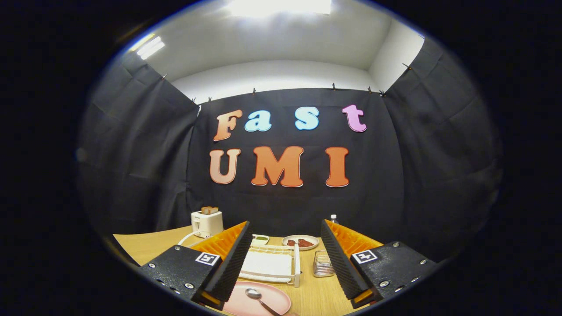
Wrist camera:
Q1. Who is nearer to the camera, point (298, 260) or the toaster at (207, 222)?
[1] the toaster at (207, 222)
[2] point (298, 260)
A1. [2] point (298, 260)

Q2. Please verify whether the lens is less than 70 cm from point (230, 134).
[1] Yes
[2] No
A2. [2] No

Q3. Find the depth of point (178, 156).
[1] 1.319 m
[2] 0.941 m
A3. [2] 0.941 m

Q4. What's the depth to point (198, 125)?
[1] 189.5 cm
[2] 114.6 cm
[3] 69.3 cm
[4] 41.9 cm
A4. [2] 114.6 cm

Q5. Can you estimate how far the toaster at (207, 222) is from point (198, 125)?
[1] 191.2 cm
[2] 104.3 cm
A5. [2] 104.3 cm

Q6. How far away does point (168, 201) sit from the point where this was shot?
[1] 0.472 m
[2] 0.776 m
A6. [2] 0.776 m

